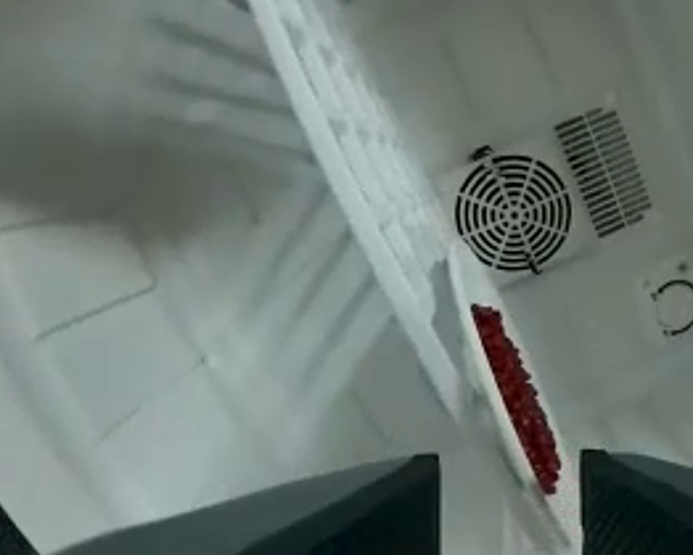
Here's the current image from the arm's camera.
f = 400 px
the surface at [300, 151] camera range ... 0.28 m
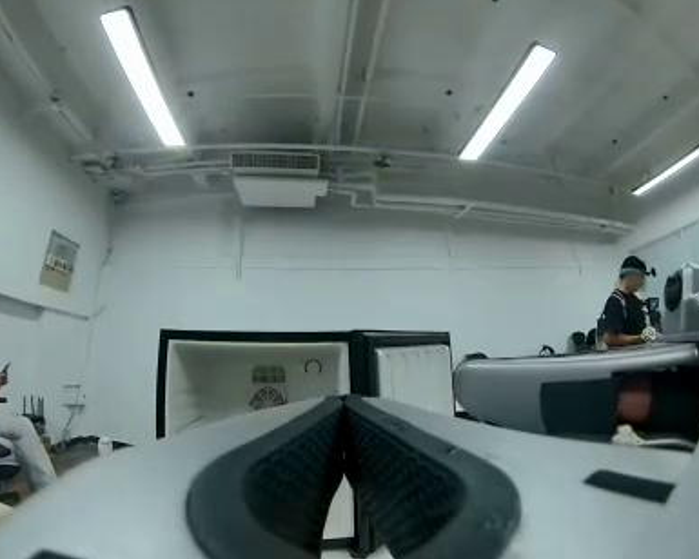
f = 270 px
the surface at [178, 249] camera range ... 2.83 m
